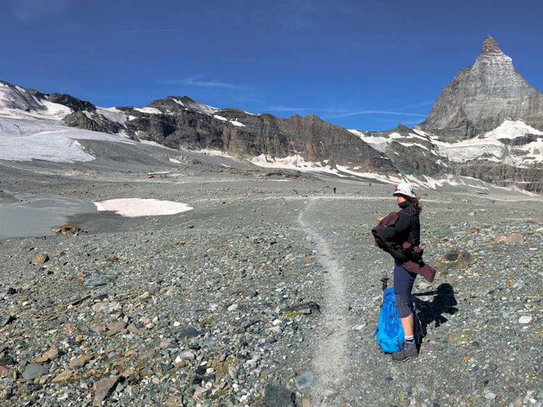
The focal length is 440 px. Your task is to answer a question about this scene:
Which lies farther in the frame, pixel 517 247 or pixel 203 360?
pixel 517 247

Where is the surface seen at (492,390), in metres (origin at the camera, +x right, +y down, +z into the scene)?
(2.77, 2.34, 5.53)

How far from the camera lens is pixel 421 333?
6.91 meters

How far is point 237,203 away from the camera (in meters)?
34.2

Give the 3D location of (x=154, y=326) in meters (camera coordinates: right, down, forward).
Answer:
(-2.37, 2.48, 8.92)

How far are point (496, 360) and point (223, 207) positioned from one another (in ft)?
91.1

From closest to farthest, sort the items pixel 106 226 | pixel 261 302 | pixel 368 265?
pixel 261 302
pixel 368 265
pixel 106 226

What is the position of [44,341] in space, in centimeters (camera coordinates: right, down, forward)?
(-444, 270, 864)

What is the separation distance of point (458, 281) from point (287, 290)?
11.9 feet

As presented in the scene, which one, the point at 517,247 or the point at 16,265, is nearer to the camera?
the point at 517,247

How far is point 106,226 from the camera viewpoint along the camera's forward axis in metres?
28.5

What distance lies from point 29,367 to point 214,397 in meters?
3.58

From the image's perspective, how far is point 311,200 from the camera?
34881 millimetres

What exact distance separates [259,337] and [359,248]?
22.2 feet

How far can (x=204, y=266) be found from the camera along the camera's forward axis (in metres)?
13.0

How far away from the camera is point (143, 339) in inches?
328

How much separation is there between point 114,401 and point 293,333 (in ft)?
10.1

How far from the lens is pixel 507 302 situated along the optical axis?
7.58 metres

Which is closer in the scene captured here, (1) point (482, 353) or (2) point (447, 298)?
(1) point (482, 353)

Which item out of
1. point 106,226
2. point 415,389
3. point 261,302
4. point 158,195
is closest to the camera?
point 415,389

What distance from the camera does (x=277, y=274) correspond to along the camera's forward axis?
1145 centimetres

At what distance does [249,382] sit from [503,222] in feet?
44.1

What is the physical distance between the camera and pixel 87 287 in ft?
40.1
